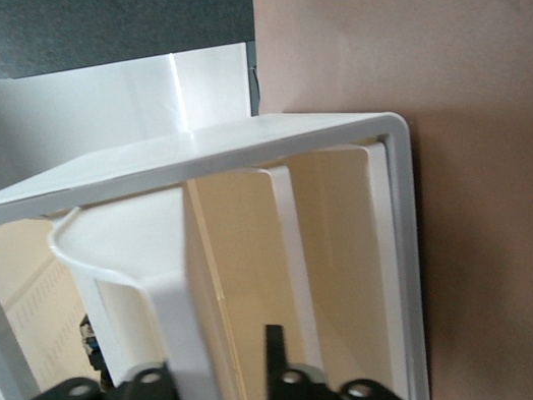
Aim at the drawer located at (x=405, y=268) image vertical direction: up
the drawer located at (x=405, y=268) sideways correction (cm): 11 to the right
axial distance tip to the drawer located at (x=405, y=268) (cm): 11
